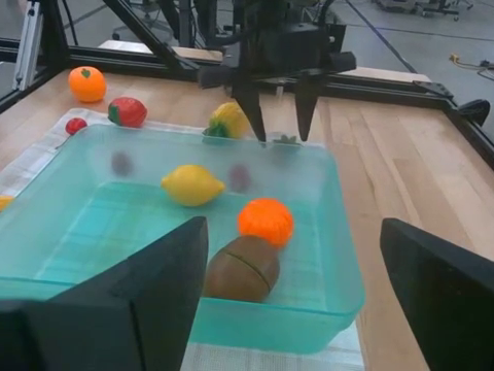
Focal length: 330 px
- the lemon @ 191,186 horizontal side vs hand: left
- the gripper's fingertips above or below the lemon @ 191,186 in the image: below
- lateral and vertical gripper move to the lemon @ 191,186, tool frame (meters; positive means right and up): -0.076, -0.062
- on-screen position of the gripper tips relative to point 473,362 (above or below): above
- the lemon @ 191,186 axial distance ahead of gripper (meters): 0.211
